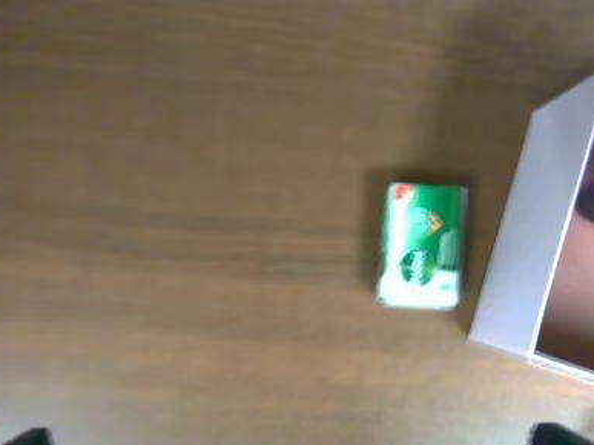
Question: What does the green pack measure across? Give it in cm. Digits only.
Answer: 5.9

Question: From end to end, how long is the green pack? Give it in cm. Digits only.
Answer: 8.9

Question: i need the depth for the green pack
Give it in cm. Digits only.
Answer: 36.3

